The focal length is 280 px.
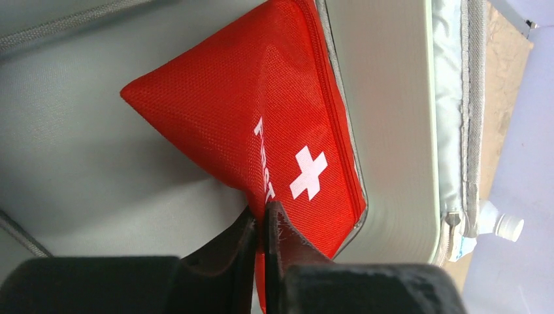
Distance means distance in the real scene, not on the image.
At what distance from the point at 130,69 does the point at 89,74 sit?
17 mm

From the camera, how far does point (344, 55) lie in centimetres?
20.1

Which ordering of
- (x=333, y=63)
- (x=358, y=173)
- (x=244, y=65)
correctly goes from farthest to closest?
(x=358, y=173) > (x=333, y=63) > (x=244, y=65)

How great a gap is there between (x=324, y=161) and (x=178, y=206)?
0.322 feet

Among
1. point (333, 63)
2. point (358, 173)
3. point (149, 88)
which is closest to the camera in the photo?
point (149, 88)

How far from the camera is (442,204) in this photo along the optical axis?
0.704 ft

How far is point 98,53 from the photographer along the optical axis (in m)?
0.123

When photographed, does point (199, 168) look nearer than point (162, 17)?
No

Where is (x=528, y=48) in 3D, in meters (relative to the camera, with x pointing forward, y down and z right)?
(0.511, -0.204, 0.455)

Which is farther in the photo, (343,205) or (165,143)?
(343,205)

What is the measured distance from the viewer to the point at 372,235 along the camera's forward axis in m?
0.272

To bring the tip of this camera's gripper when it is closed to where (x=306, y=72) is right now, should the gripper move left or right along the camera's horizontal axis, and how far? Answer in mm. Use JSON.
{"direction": "right", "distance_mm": 23}

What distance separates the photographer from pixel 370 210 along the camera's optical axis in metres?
0.278

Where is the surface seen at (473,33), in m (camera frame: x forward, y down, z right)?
(0.154, -0.070, 0.107)

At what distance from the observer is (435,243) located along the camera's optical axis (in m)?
0.230

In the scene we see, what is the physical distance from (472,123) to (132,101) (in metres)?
0.193

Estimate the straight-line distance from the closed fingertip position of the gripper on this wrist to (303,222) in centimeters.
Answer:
4.0

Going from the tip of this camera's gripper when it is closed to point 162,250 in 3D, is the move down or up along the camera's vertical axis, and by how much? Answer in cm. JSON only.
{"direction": "down", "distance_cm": 2.8}

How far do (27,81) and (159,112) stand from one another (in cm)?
5.9

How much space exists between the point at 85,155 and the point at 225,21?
0.324 ft

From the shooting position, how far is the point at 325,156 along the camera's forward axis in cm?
19.5

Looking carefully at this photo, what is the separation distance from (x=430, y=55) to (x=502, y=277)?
0.667m

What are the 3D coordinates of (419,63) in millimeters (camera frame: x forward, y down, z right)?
(166, -57, 82)

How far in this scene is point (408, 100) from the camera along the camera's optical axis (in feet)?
0.603

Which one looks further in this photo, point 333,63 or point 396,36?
point 333,63

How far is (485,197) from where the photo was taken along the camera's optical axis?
0.567 meters

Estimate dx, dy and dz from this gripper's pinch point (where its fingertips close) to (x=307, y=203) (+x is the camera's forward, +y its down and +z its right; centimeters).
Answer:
(3.2, 0.3, 2.4)
